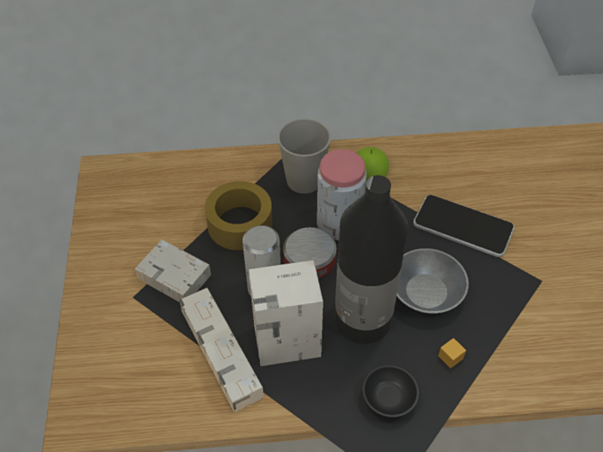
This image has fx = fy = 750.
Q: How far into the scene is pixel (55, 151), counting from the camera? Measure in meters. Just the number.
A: 2.24
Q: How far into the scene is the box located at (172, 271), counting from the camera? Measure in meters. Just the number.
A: 1.16
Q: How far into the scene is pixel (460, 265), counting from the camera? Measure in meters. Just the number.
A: 1.16
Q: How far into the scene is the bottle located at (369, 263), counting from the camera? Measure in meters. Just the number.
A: 0.96
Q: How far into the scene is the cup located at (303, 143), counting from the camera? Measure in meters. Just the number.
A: 1.30
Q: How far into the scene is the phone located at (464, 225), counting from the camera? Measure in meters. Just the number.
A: 1.25
